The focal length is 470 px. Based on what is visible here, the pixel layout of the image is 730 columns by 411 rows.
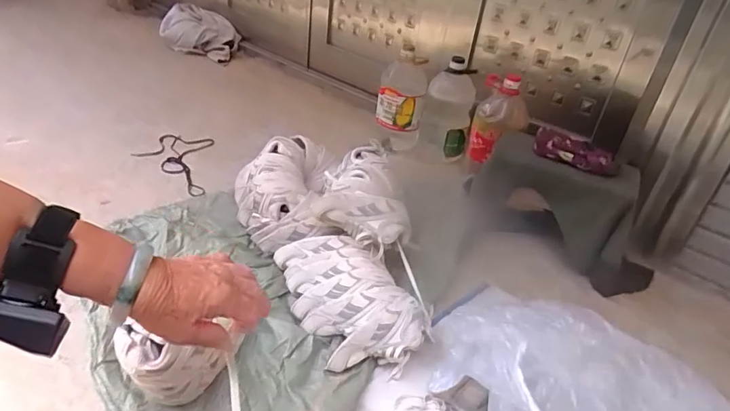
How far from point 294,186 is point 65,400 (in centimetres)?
59.8

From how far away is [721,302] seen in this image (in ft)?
3.818

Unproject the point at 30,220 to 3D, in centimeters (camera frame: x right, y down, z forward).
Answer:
(-23.3, 1.1, 32.6)

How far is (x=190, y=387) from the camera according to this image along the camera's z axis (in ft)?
2.639

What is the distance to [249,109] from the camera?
5.871 feet

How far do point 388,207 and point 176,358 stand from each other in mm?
478

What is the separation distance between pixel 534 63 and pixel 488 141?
0.350m

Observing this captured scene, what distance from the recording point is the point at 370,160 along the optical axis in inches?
43.38

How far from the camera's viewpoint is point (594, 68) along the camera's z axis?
55.47 inches

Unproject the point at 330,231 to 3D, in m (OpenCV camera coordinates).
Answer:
(-0.077, 0.058, 1.035)

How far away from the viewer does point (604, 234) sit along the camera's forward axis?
3.754ft

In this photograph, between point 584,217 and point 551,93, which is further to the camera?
point 551,93

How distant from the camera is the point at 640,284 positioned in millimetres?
1160

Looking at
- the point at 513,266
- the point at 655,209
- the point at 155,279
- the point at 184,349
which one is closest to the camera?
the point at 155,279

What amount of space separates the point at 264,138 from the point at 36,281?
1333 millimetres

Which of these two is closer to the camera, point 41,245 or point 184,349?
point 41,245

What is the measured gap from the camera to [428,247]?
3.350ft

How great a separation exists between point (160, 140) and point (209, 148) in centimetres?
17.1

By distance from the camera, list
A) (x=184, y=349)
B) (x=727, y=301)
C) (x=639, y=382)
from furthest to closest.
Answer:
(x=727, y=301) > (x=184, y=349) > (x=639, y=382)

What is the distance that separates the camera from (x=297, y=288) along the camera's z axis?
3.235 ft

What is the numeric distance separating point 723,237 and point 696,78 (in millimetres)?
406

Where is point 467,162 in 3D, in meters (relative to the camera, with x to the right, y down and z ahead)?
(0.333, -0.141, 1.523)

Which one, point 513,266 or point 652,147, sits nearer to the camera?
point 513,266
